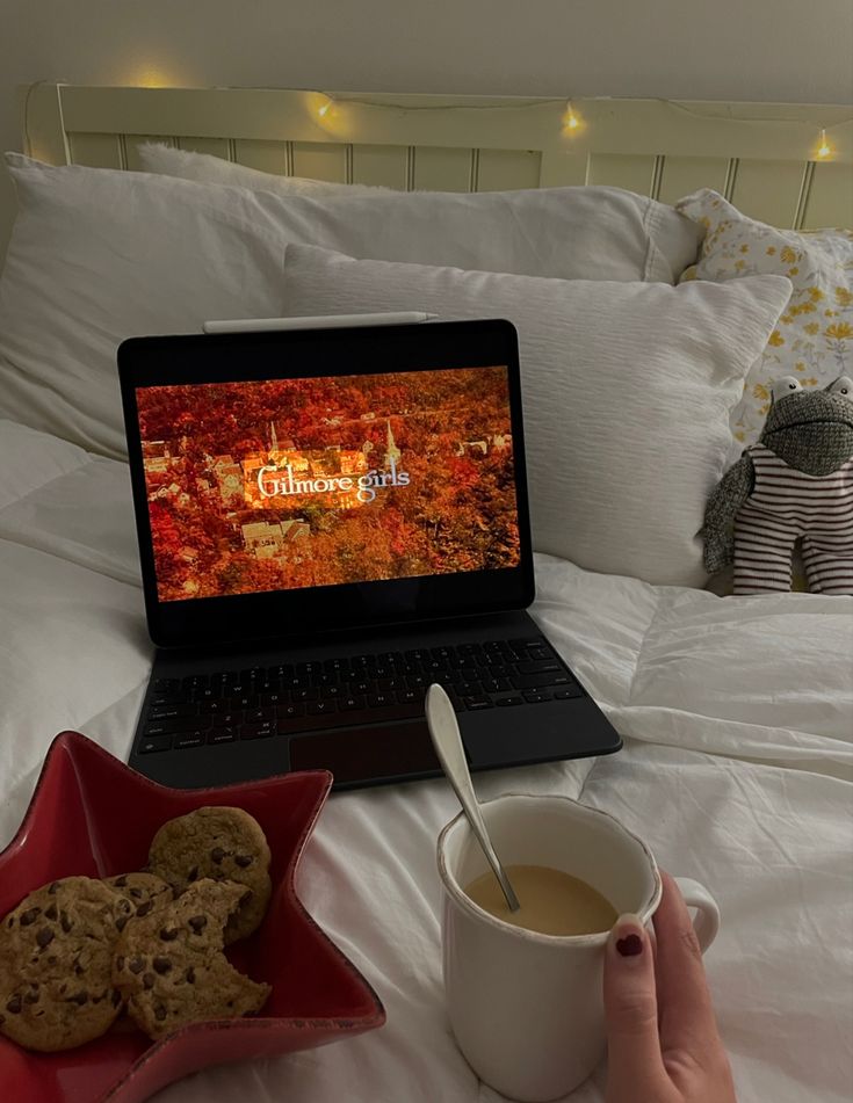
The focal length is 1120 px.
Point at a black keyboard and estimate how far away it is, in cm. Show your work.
Location: (349, 691)
Endpoints: (144, 716), (565, 667)
Apparent span = sqrt((565 - 144)^2 + (716 - 667)^2) = 424 px
Physical span: about 26.3 cm
Distance = focal length * physical span / apparent span = 1120 * 26.3 / 424 = 69.5 cm
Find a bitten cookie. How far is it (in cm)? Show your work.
Location: (185, 963)
Endpoints: (150, 1037), (222, 882)
Apparent span = sqrt((222 - 150)^2 + (1037 - 882)^2) = 171 px
Physical span: about 7.3 cm
Distance = focal length * physical span / apparent span = 1120 * 7.3 / 171 = 47.8 cm
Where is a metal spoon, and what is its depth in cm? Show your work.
Location: (461, 778)
Endpoints: (431, 686), (512, 911)
Apparent span = sqrt((512 - 431)^2 + (911 - 686)^2) = 239 px
Physical span: about 10.9 cm
Distance = focal length * physical span / apparent span = 1120 * 10.9 / 239 = 51.1 cm
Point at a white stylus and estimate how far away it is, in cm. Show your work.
Location: (320, 321)
Endpoints: (202, 328), (436, 317)
Apparent span = sqrt((436 - 202)^2 + (328 - 317)^2) = 234 px
Physical span: about 16.3 cm
Distance = focal length * physical span / apparent span = 1120 * 16.3 / 234 = 78.0 cm
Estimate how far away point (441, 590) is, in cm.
78.1
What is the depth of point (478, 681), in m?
0.708
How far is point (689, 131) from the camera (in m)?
1.161
